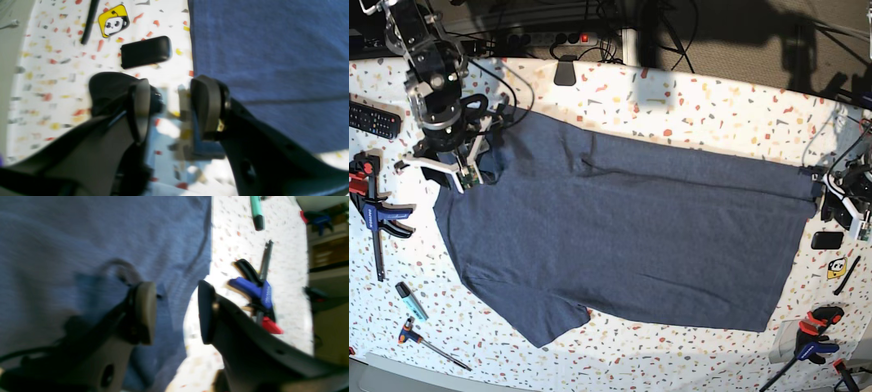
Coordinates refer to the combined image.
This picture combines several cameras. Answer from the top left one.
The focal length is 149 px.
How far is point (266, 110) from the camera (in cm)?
15.8
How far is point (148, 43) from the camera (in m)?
0.208
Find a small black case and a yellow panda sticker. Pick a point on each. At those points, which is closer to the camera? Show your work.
Small black case: pixel (145, 51), depth ≈ 20.6 cm
Yellow panda sticker: pixel (113, 21), depth ≈ 23.9 cm
Comparison: 20.6 < 23.9
Answer: small black case
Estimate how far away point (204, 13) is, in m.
0.200
